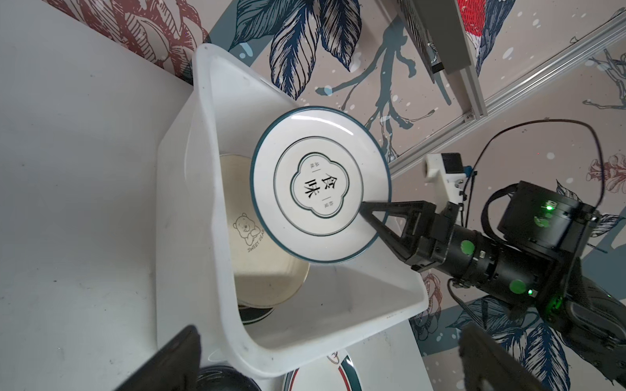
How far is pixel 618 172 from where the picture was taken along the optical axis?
0.536 meters

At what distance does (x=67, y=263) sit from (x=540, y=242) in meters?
0.437

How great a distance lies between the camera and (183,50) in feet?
1.462

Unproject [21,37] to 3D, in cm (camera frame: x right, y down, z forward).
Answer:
(-31.3, -16.0, 30.0)

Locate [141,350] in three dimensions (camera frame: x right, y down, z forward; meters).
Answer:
(-0.157, 0.132, 0.259)

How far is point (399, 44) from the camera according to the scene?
53.6 cm

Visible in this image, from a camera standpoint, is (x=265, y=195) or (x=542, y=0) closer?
(x=265, y=195)

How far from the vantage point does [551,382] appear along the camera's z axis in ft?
1.800

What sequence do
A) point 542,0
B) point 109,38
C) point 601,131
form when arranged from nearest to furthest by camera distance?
point 109,38
point 542,0
point 601,131

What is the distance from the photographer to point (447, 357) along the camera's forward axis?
0.692 meters

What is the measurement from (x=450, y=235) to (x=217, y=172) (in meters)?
0.233

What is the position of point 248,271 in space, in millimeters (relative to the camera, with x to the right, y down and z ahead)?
(-78, 87, 339)

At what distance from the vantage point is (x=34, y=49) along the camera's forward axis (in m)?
0.305

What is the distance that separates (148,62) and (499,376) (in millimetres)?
524

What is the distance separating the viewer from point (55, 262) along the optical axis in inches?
9.53

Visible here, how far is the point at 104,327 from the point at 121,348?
0.077 feet

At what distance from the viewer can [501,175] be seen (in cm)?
68.4

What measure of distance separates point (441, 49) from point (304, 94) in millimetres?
301

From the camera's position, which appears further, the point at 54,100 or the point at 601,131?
the point at 601,131

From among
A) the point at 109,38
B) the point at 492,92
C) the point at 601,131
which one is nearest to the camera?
the point at 109,38

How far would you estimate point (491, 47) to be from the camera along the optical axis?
0.585 metres

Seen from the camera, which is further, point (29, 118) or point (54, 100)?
point (54, 100)

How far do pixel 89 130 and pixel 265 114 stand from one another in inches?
8.00
